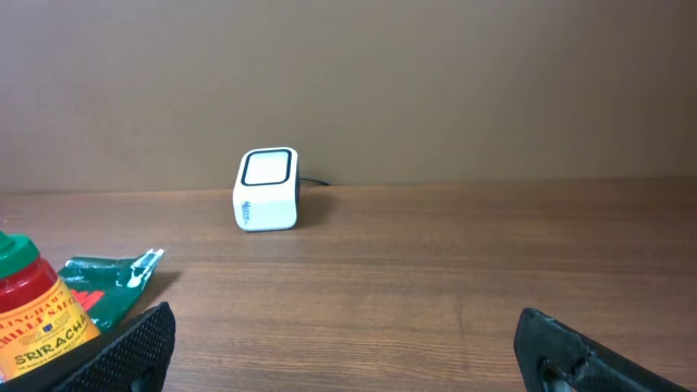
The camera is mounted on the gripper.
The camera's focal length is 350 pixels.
Operator: Pulled directly away from the camera, would the bottle seen at (47, 326) lead the way ahead of the green packet seen at (105, 281)?
Robot: No.
Operator: If this photo were printed and then turned round through a half circle, which side would the green packet seen at (105, 281) be on, right or left?
Robot: Right.
